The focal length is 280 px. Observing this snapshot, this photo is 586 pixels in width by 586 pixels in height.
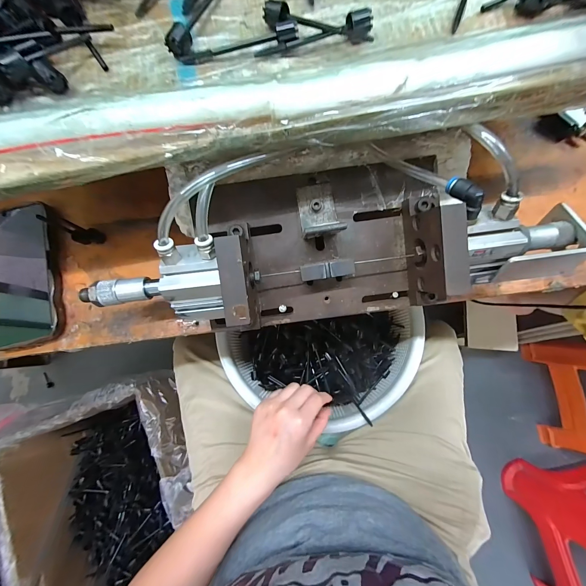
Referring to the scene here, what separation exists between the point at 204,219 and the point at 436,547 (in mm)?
420

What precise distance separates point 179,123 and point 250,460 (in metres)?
0.324

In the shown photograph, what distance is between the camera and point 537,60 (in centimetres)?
18.6

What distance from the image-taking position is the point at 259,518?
0.343 meters

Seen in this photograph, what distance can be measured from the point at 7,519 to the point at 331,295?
743 millimetres

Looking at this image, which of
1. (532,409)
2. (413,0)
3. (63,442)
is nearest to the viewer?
(413,0)

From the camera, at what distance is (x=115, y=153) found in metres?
0.195

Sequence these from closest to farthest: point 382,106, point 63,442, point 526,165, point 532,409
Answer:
1. point 382,106
2. point 526,165
3. point 63,442
4. point 532,409

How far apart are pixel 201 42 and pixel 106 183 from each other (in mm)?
210

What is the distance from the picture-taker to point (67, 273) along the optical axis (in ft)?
1.058

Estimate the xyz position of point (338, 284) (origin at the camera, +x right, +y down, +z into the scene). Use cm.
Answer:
(4.7, -0.9, 28.5)

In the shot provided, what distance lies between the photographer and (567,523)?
752mm

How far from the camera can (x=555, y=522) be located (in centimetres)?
77.1

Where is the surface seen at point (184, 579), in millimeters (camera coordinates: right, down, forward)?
(-105, 276, 266)

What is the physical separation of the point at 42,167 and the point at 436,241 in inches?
11.71

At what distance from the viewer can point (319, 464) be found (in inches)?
15.28

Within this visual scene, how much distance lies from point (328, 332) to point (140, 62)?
1.285 feet

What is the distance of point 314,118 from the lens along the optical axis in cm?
18.9

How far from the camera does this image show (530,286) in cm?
30.8

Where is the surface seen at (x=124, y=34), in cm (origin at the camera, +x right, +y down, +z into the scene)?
(-13.1, -20.1, 21.4)

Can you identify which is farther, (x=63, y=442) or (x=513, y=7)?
(x=63, y=442)

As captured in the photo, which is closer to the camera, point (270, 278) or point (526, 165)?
point (270, 278)
